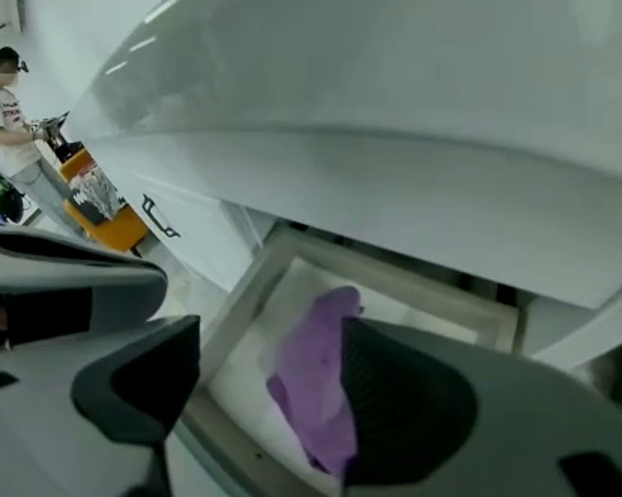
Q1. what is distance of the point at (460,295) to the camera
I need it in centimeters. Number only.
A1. 18.5

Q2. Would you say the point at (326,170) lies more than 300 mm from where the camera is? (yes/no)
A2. no

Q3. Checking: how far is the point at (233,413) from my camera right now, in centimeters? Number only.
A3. 22.5

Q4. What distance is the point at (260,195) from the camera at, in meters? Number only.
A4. 0.158

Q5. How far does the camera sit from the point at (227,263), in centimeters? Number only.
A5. 37.7

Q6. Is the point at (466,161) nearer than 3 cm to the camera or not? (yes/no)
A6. no

